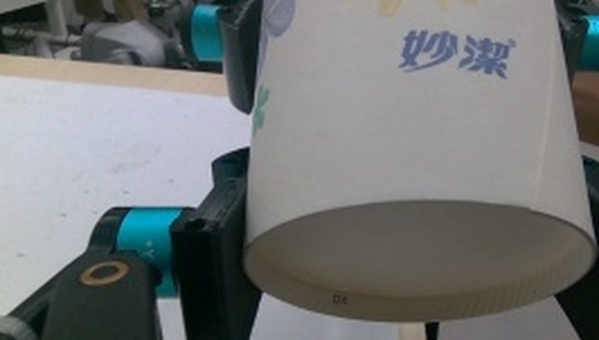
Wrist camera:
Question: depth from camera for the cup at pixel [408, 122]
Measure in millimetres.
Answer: 59 millimetres

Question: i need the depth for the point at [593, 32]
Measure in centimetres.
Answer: 13.2 centimetres

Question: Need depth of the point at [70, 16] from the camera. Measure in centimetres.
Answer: 262.8 centimetres

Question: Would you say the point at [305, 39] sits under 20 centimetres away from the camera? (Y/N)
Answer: Y

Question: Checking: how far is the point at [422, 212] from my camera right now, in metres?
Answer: 0.060 metres

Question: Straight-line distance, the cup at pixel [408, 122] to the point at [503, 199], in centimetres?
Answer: 1.5 centimetres

